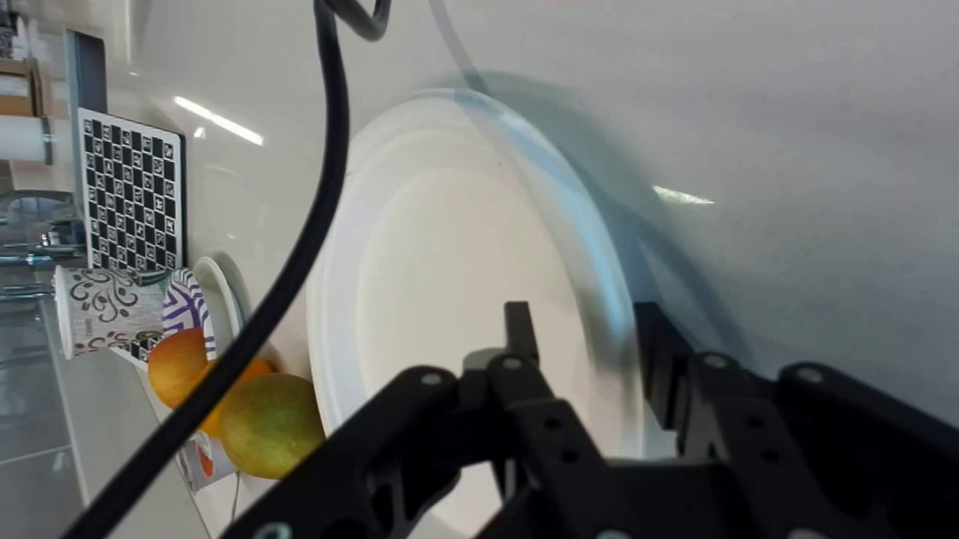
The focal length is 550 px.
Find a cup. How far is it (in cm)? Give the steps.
Pixel: (112, 308)
Endpoints: (113, 347), (115, 269)
Span in the image = √((115 - 113)² + (347 - 269)²) = 78 px
Real span ≈ 7.5 cm
Distance from the camera = focal length · real span / span in the image = 550 · 7.5 / 78 = 52.9 cm
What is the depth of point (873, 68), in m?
0.124
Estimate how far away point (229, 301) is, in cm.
46.2
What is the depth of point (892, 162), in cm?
12.3
